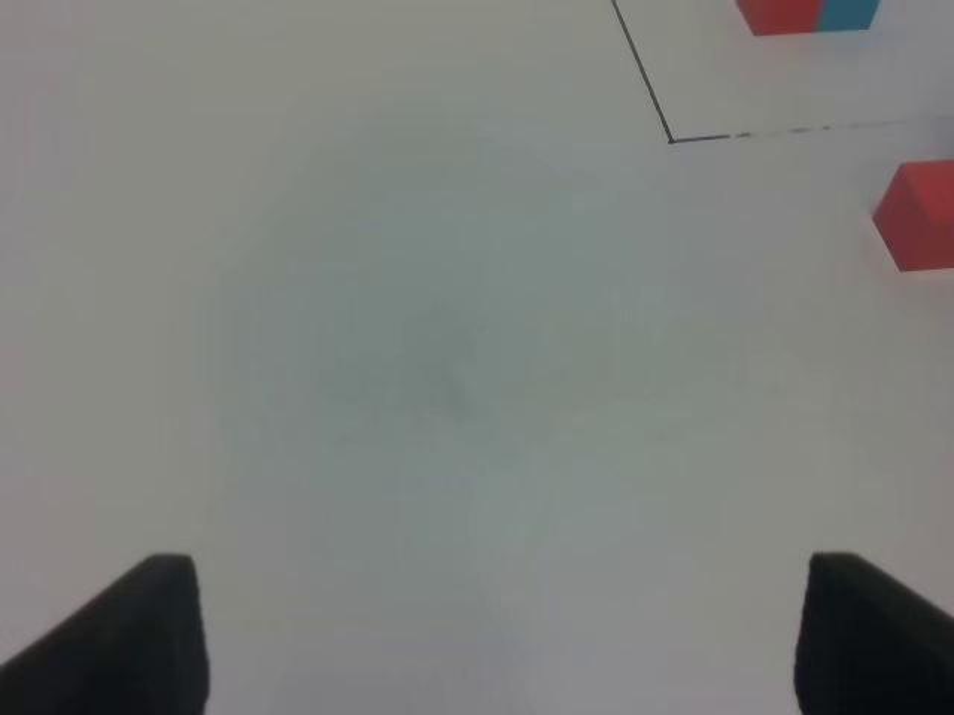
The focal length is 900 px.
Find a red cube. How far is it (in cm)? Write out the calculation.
Pixel: (915, 212)
Edges: (913, 163), (913, 270)
Span in the image = 270 - 163 = 107 px
Real span ≈ 5.4 cm
Depth = focal length · real span / span in the image = 900 · 5.4 / 107 = 45.4 cm
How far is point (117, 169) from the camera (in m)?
0.483
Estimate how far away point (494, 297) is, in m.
0.444
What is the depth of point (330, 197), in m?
0.479
